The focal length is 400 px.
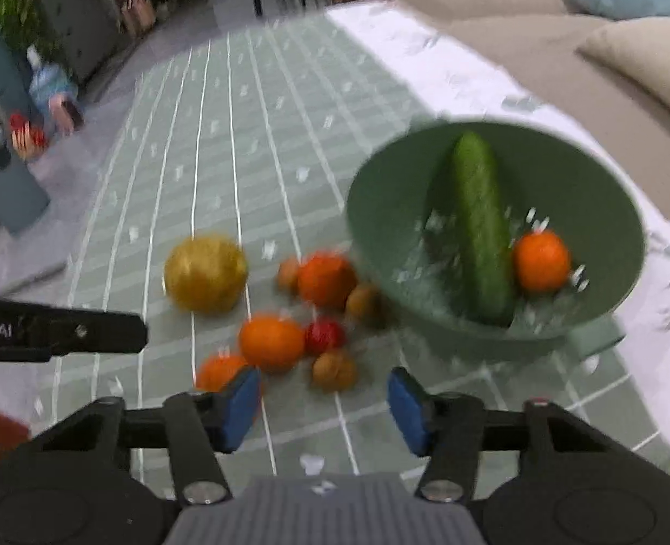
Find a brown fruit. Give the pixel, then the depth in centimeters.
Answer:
(335,371), 24.5 centimeters

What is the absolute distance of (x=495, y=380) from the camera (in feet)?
0.791

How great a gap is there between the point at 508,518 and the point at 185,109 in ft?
2.279

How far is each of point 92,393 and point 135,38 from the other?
440.1 cm

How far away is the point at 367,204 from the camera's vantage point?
0.904 feet

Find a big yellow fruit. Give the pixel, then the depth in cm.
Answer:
(204, 273), 27.7 cm

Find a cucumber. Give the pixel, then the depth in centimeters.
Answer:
[482, 234], 26.0 centimeters

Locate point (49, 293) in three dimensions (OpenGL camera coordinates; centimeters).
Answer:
(-88.2, -6.2, -103.0)

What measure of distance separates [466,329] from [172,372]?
0.220 metres

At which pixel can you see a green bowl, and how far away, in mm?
(384, 217), 295 mm

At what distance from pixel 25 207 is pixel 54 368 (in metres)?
1.420

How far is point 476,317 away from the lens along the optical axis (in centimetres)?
25.4

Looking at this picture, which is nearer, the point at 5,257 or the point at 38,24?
the point at 5,257

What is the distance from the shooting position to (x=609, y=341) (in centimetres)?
15.8

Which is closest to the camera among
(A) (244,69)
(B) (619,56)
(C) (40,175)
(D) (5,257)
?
(B) (619,56)

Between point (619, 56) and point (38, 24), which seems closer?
point (619, 56)

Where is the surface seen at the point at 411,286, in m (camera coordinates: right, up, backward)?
(0.057, -0.010, -0.300)

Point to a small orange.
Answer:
(541,261)

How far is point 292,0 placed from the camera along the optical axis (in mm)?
2806

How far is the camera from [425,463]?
0.710ft

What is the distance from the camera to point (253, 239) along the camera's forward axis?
36.5 centimetres

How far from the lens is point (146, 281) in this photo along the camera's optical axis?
1.174 feet
